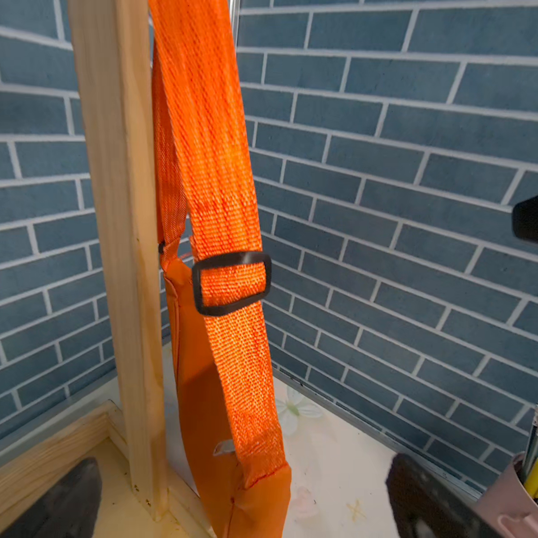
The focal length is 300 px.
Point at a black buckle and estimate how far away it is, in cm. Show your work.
Pixel: (234, 258)
Opposite edges: (230, 253), (235, 310)
Span in pixels = sqrt((235 - 230)**2 + (310 - 253)**2) = 57 px
Real span ~ 2.1 cm
Depth = focal length * real span / span in pixels = 300 * 2.1 / 57 = 11.1 cm
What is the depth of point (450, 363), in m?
0.43
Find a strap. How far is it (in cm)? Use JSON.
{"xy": [201, 141], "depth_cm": 10.0}
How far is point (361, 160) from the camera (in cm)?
41.4
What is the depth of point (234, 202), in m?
0.11
